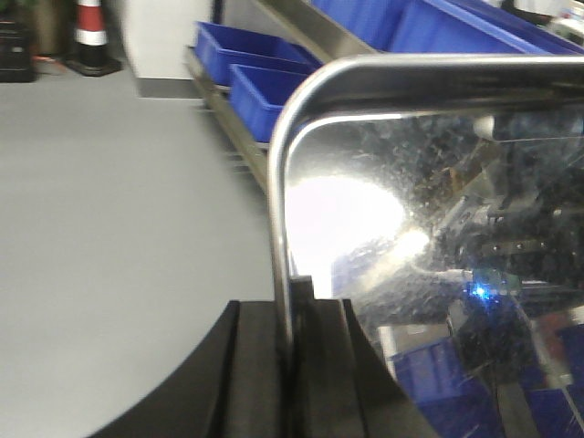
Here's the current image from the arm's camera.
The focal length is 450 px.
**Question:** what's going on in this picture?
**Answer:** a black gripper is at the edge of a shiny metal tray-like object with a rounded rim, with a grey floor and some blue bins in the background.

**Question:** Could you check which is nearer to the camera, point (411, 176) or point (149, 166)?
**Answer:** point (411, 176)

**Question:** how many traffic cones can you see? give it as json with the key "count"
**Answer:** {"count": 1}

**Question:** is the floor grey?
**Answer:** yes, it's grey

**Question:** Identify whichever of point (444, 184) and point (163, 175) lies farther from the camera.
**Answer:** point (163, 175)

